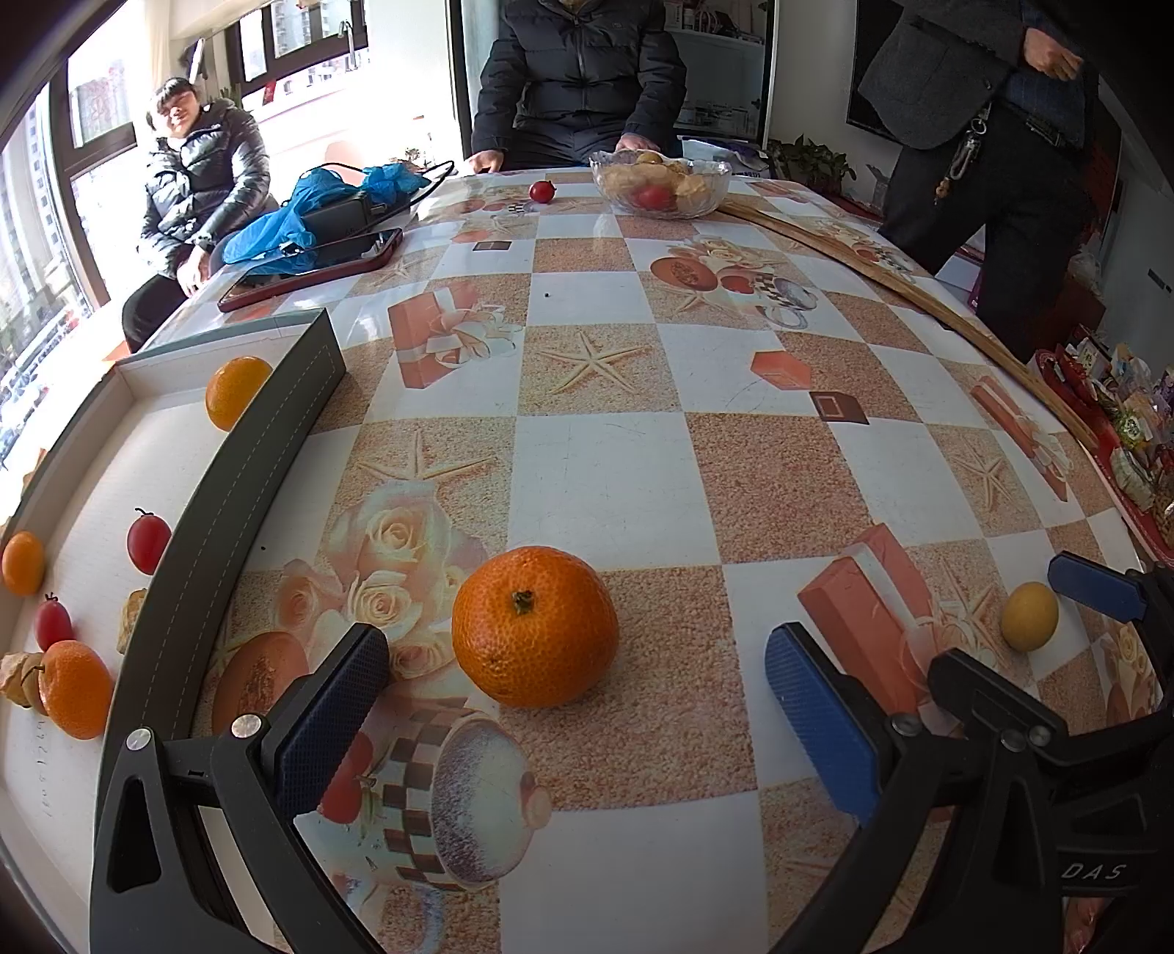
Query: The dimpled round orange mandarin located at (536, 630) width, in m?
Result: 0.036 meters
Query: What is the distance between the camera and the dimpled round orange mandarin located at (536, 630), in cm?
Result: 8.8 centimeters
